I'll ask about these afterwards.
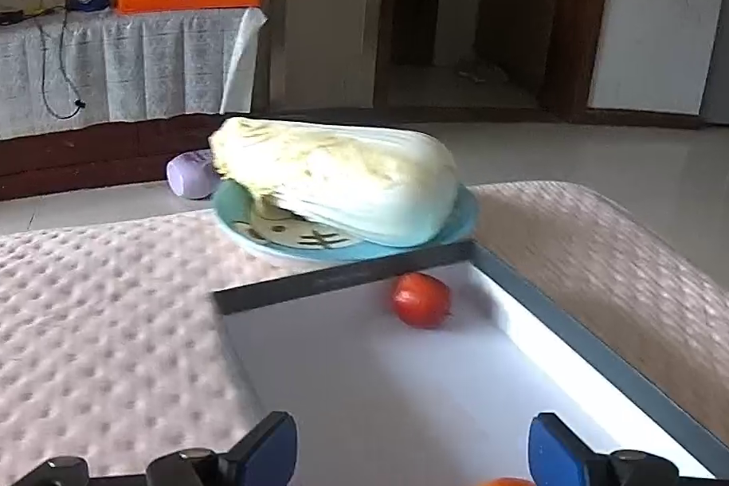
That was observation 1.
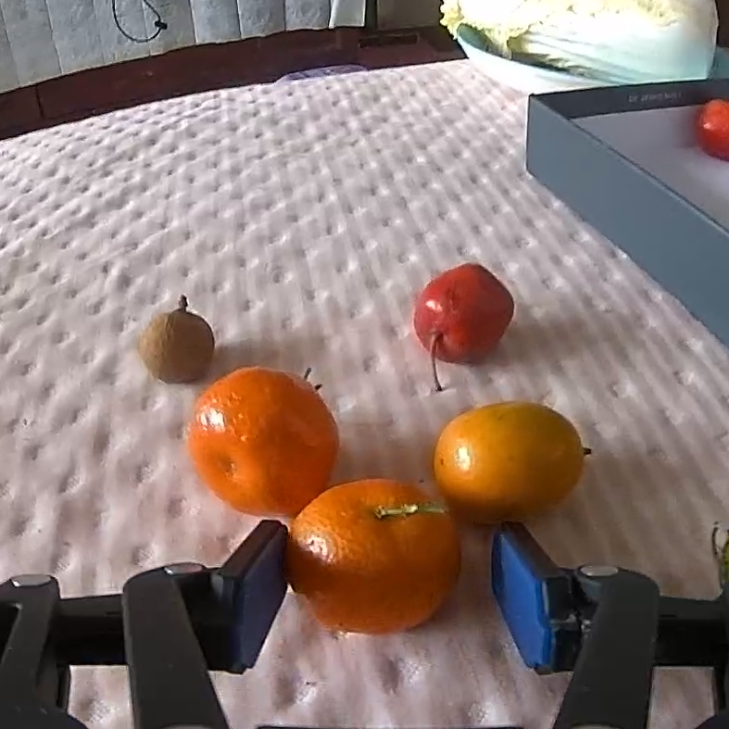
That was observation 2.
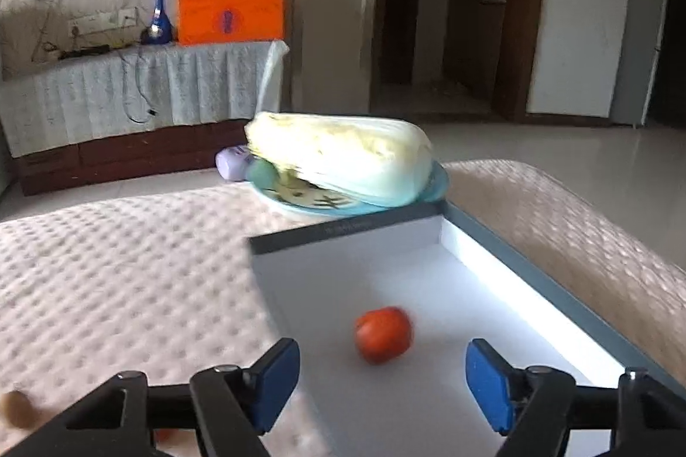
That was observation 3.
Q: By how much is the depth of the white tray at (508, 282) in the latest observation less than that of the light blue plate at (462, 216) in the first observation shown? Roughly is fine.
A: 5 inches.
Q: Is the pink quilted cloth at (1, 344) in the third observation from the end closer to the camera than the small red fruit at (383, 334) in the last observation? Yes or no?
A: No.
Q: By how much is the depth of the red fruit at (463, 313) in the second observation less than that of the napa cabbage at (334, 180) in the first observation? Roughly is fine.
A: 8 inches.
